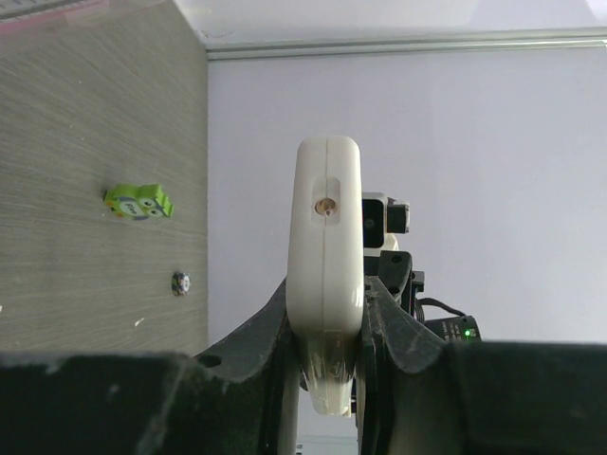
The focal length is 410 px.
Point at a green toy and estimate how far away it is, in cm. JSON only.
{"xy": [141, 203], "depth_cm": 49.8}
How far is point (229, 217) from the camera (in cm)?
89.6
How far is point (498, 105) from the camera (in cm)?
92.1
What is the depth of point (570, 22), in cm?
88.4
